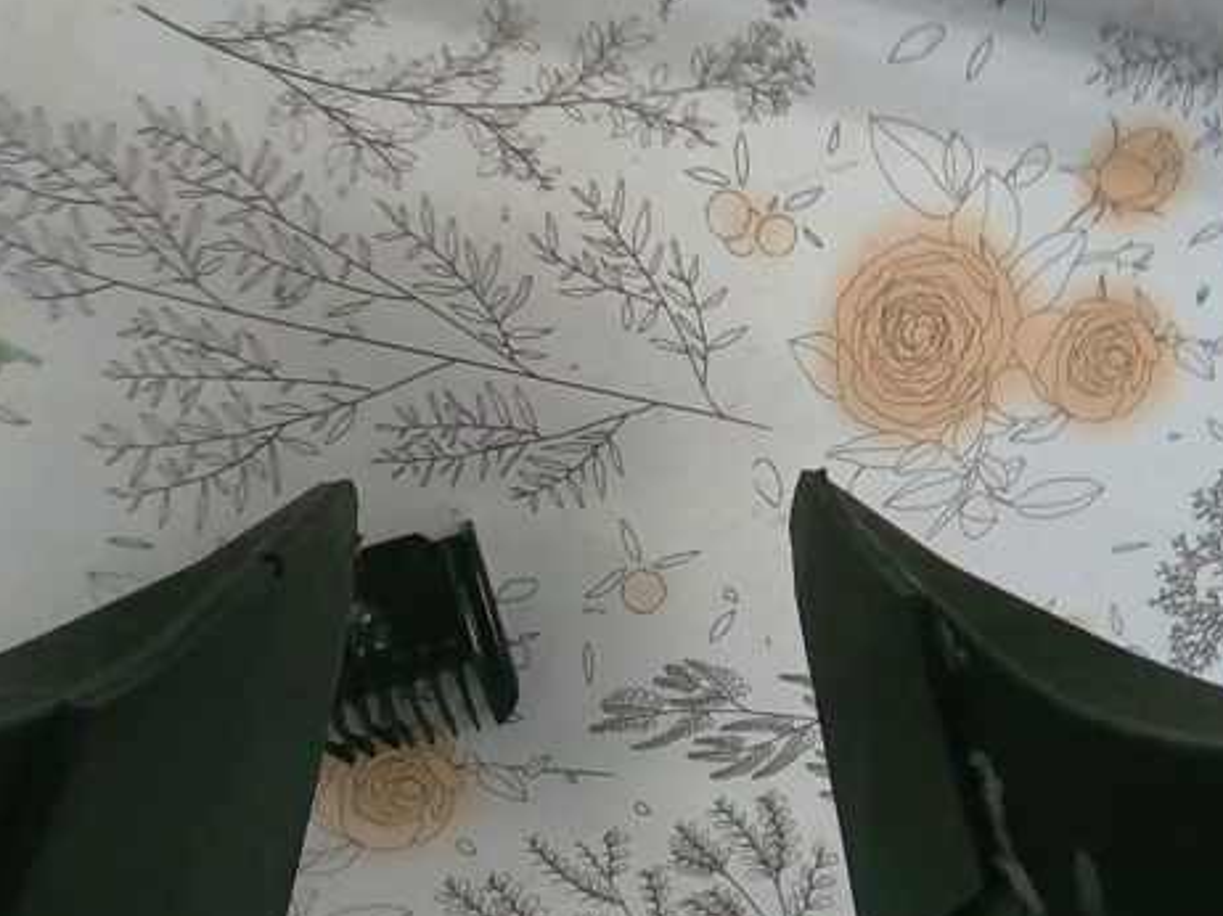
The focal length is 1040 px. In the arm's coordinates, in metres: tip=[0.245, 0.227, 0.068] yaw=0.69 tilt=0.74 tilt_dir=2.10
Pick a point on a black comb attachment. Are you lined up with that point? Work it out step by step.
Black comb attachment: at (427, 657)
Going straight down, the gripper lands at: (537, 431)
Error right in the image ~ -0.022 m
Error up in the image ~ -0.041 m
Image right, in the arm's axes = (cos(yaw), sin(yaw)) = (cos(0.69), sin(0.69)) = (0.771, 0.637)
Image up, in the arm's axes = (-sin(yaw), cos(yaw)) = (-0.637, 0.771)
Move = error right * image right + error up * image up = -0.022 * (0.771, 0.637) + (-0.041) * (-0.637, 0.771) = (0.009, -0.046) m
New position = tip + move = (0.245, 0.227) + (0.009, -0.046) = (0.254, 0.181) m
Length of the move = sqrt(0.009**2 + (-0.046)**2) = 0.047 m
Lined up (within 0.02 m)? 0.047 >= 0.02, so no
